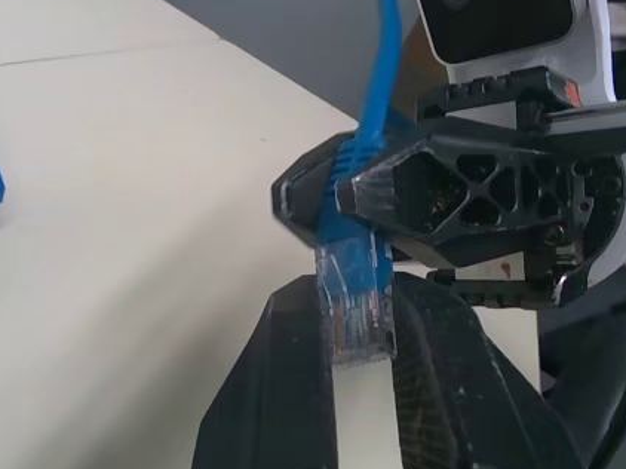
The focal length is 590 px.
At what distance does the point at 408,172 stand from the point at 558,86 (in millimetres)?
68

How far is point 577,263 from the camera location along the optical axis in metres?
0.16

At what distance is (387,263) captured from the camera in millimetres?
98

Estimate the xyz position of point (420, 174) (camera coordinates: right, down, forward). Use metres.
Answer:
(0.020, -0.011, 0.112)

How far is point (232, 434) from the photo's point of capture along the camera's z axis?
2.52 inches

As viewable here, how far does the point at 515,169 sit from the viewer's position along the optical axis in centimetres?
12.4

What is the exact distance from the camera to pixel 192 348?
261 mm

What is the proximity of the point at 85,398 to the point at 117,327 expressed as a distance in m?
0.04

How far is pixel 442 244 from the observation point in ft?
0.39

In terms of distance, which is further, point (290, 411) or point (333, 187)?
point (333, 187)

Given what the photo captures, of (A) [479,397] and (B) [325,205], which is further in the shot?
(B) [325,205]

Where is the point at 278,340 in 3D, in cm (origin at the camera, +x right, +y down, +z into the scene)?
(-0.4, 1.4, 7.5)

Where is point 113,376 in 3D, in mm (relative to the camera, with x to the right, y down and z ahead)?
(-78, 55, 226)

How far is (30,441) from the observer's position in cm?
18.8

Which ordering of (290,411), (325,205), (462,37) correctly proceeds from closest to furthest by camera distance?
(290,411) → (325,205) → (462,37)

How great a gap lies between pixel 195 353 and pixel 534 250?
6.34 inches

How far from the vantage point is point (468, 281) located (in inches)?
6.85

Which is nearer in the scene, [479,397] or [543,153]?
[479,397]

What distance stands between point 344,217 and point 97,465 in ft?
0.48

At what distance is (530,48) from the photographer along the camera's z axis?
159 millimetres

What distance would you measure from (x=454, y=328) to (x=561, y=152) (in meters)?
0.07

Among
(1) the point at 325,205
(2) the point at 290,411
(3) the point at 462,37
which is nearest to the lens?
(2) the point at 290,411

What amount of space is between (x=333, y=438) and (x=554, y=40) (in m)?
0.13
